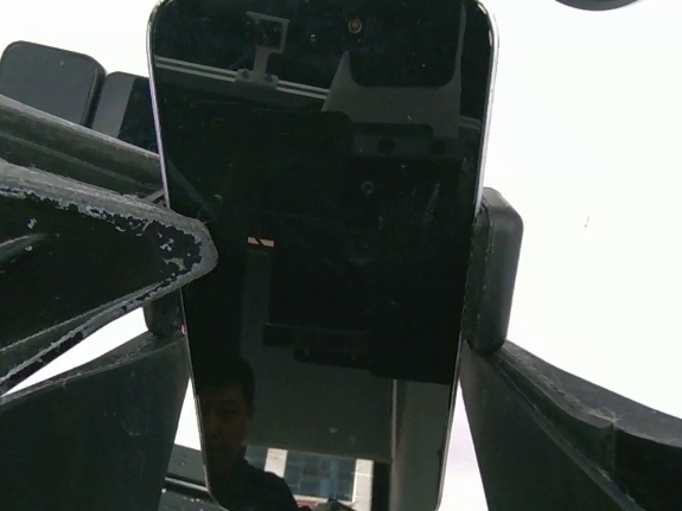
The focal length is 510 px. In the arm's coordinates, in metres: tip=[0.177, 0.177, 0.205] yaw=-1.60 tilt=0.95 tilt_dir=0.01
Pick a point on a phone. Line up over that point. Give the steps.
Phone: at (319, 90)
Where the gripper would land: (323, 335)
Offset right in the image: about 0.001 m
Offset up in the image: about 0.052 m
Image right, in the arm's axes = (cos(yaw), sin(yaw)) = (cos(-1.60), sin(-1.60)) = (-0.029, -1.000)
Image up, in the arm's axes = (-sin(yaw), cos(yaw)) = (1.000, -0.029)
Move = offset right * image right + offset up * image up = 0.001 * (-0.029, -1.000) + 0.052 * (1.000, -0.029) = (0.052, -0.003) m
Goal = tip + move = (0.177, 0.177) + (0.052, -0.003) = (0.229, 0.174) m
Length of the move = sqrt(0.052^2 + (-0.003)^2) = 0.052 m
Lined up to begin with (within 0.02 m)? 0.052 >= 0.02, so no
